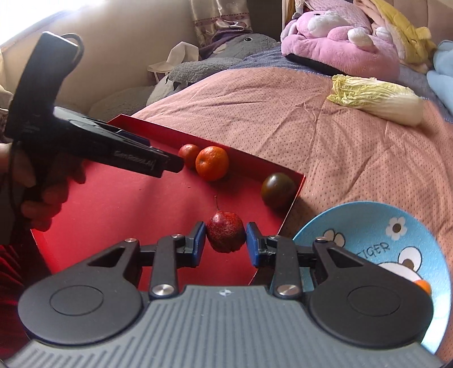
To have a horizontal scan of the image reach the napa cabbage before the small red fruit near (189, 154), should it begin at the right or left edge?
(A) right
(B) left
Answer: (A)
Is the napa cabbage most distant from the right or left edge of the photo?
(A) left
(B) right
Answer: (A)
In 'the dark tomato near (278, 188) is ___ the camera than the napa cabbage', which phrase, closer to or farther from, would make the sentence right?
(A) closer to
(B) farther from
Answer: (A)
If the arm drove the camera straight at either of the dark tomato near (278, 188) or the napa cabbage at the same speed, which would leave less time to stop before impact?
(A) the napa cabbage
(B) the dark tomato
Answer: (B)
